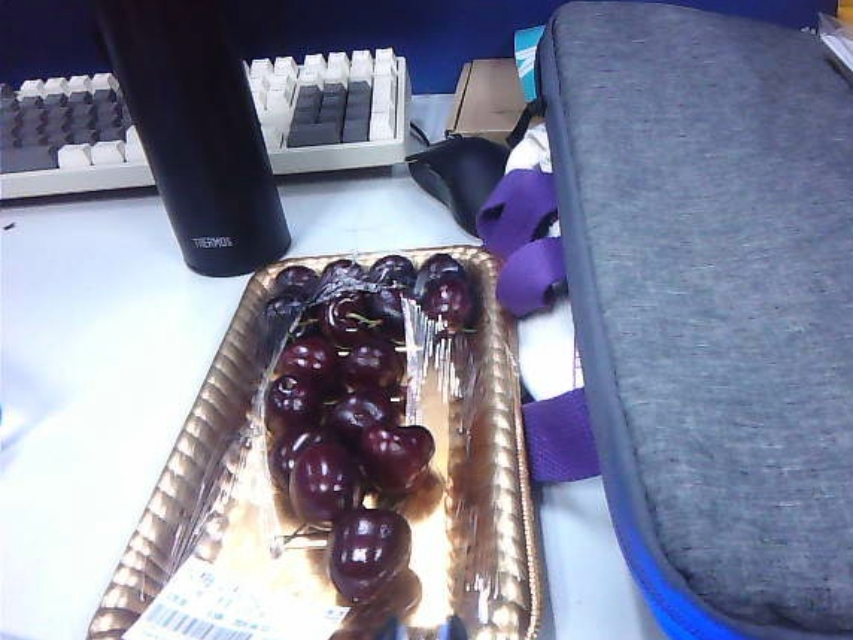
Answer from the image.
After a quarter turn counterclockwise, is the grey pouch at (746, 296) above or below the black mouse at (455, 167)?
Above
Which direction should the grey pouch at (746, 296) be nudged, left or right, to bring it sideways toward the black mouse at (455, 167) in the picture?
Left
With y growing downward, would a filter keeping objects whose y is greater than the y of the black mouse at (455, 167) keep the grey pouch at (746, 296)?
Yes
